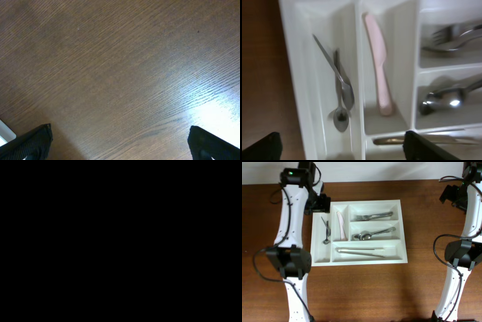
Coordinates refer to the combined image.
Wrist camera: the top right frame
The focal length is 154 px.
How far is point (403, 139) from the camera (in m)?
0.289
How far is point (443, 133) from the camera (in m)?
0.300
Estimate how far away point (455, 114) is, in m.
0.278
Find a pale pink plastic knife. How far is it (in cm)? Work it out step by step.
Pixel: (378, 70)
Edges: (371, 14), (388, 115)
Apparent size = sqrt((388 - 371)**2 + (115 - 14)**2) = 102 px
True size ~ 17.4 cm
Distance = focal length * true size / apparent size = 154 * 17.4 / 102 = 26.3 cm
